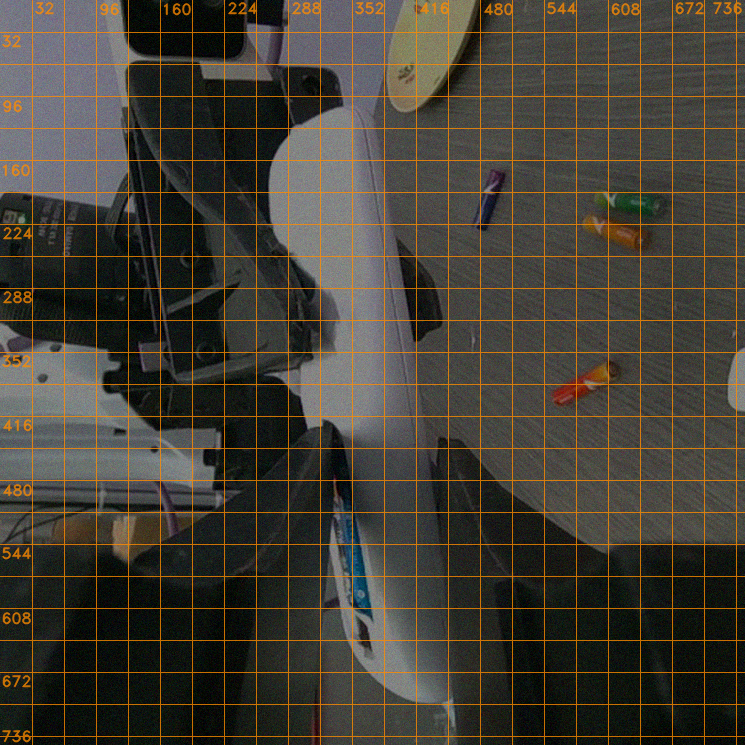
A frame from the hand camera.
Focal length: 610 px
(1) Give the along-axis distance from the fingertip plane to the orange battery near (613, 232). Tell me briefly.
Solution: 17.8 centimeters along the approach axis.
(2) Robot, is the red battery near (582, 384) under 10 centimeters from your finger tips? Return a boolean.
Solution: false
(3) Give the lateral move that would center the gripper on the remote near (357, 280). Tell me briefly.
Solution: Probably 0.6 centimeters to the left.
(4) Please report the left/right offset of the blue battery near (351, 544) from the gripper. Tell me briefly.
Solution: For the blue battery near (351, 544): 0.8 centimeters to the left.
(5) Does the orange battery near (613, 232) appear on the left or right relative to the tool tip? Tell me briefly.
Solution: Going by the photo, right.
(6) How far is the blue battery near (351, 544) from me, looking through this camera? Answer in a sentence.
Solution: Its depth is about 13.6 centimeters.
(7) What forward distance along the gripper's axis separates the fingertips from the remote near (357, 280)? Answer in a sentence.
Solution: That'd be 1.5 centimeters.
